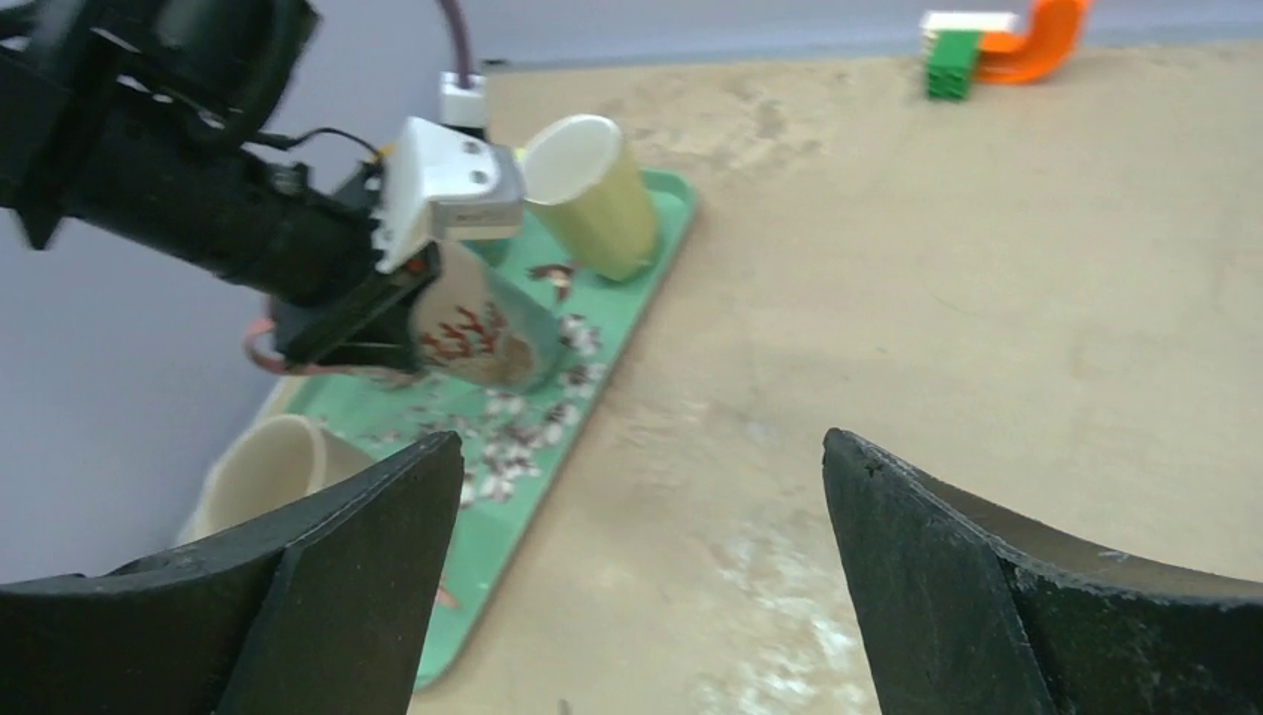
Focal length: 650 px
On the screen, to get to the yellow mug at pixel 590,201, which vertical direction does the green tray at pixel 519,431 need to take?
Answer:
up
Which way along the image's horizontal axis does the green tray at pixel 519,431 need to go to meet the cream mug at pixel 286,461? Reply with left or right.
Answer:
left
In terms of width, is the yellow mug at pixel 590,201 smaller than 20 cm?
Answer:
yes
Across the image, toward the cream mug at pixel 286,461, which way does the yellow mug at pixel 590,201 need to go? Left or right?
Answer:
left
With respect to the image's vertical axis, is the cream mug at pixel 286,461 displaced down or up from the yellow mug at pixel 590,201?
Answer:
down
